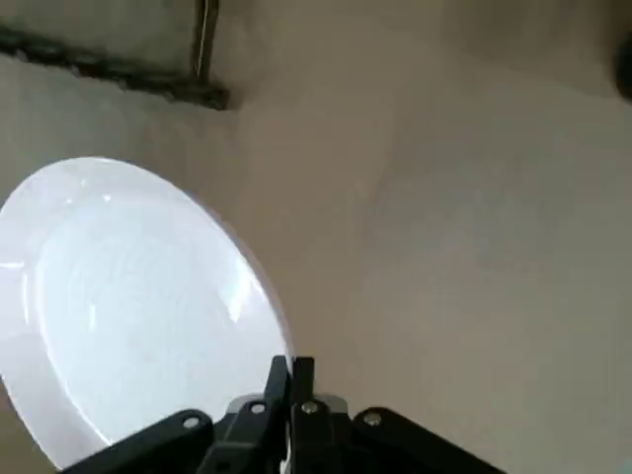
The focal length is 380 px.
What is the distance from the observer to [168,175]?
0.436 m

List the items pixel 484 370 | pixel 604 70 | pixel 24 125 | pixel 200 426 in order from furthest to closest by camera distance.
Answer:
pixel 484 370 → pixel 24 125 → pixel 604 70 → pixel 200 426

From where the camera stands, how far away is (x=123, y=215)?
0.165 meters

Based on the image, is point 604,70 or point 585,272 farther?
point 585,272

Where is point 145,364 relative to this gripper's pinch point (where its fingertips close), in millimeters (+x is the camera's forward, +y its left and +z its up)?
(32, 76, -8)

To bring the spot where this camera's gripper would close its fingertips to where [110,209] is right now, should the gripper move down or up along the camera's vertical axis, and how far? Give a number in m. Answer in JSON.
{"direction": "up", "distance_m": 0.067}

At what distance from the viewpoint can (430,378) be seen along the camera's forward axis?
53.0 cm

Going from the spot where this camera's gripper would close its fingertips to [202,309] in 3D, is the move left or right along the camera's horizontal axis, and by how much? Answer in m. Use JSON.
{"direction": "left", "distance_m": 0.043}

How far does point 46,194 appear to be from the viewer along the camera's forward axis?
6.38 inches

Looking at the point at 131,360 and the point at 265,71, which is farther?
the point at 265,71

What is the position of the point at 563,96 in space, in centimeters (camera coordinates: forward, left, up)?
(39.4, -25.6, 14.8)

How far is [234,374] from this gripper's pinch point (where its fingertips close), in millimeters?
34

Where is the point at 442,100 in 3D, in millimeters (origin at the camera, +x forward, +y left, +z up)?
(399, -132, 145)

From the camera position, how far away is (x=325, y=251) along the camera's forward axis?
1.526ft

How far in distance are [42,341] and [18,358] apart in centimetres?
1.3

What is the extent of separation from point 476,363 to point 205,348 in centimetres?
45.2

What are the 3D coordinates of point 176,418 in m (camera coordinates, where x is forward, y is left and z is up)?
(0.103, 0.038, -0.049)

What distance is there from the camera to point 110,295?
0.183 meters

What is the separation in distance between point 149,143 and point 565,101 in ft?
1.470

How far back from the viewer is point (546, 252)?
0.458 meters

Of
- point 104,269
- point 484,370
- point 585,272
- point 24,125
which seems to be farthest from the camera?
point 484,370

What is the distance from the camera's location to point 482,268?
46.7 centimetres

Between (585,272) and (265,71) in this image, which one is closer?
(265,71)

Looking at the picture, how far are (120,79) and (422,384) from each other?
52.9 cm

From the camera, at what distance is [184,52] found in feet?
1.275

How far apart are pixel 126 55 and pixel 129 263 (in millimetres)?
314

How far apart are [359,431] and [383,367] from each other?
1.477ft
